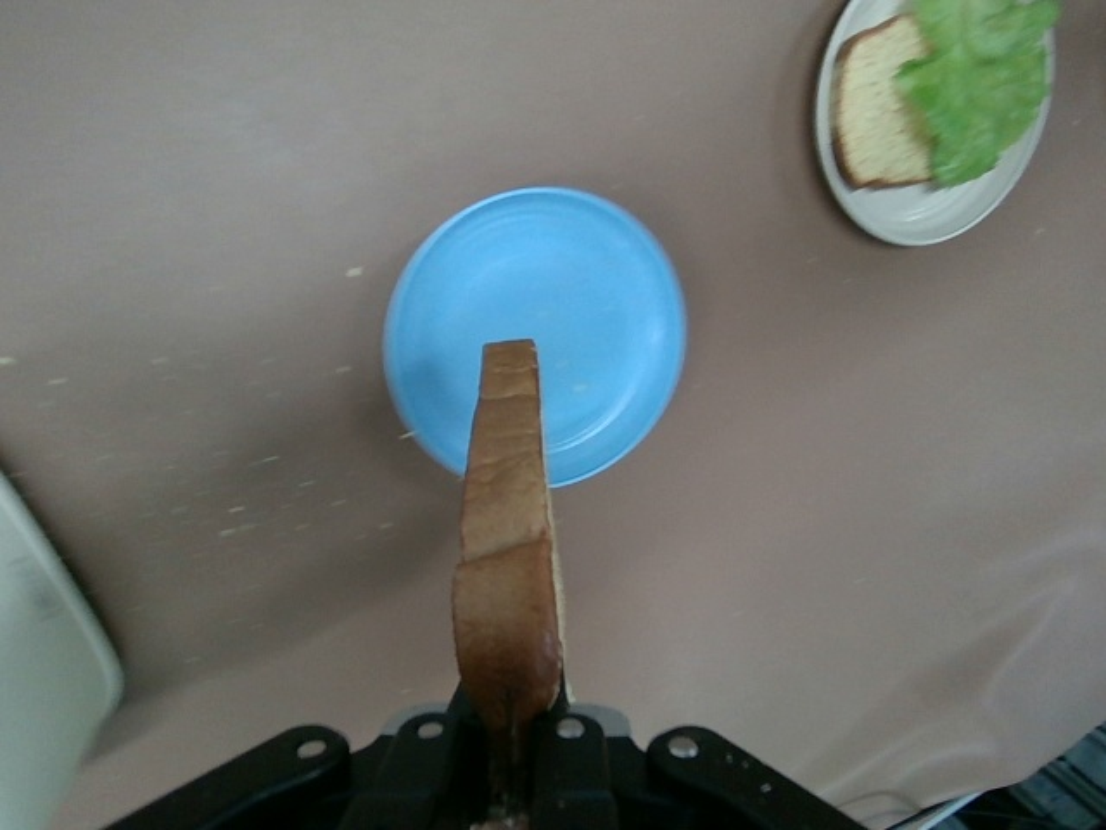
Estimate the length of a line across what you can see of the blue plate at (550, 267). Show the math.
True span ~ 20.4 cm
Edges: (387, 318), (683, 351)
Apparent span = sqrt((683 - 387)**2 + (351 - 318)**2) = 298 px
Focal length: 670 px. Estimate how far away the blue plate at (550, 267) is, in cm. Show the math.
Depth = focal length * true span / apparent span = 670 * 20.4 / 298 = 45.9 cm
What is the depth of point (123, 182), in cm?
36.4
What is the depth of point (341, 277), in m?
0.413
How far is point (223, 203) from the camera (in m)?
0.382
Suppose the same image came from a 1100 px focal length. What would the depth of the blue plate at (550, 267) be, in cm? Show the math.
Depth = focal length * true span / apparent span = 1100 * 20.4 / 298 = 75.3 cm
